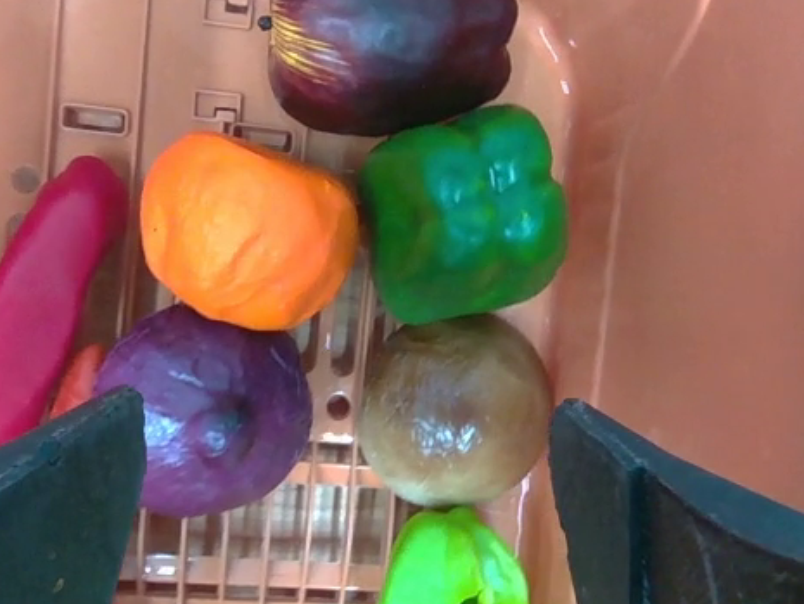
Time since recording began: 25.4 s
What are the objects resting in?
A pinkish-orange plastic basket

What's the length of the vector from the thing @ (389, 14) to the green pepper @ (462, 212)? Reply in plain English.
Taking depth into account, the thing @ (389, 14) and the green pepper @ (462, 212) are 0.064 meters apart.

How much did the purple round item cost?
Can't tell from the photo

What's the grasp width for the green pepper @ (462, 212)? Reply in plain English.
From the image, the width of the green pepper @ (462, 212) is estimated at 0.067 meters.

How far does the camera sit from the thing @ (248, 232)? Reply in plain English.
The distance from the camera to the thing @ (248, 232) comes out to 0.222 meters.

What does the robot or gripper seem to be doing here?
Probably picking up an item of produce

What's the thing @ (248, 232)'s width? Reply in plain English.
Side to side, the width of the thing @ (248, 232) is about 0.070 meters.

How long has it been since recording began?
25.4 s

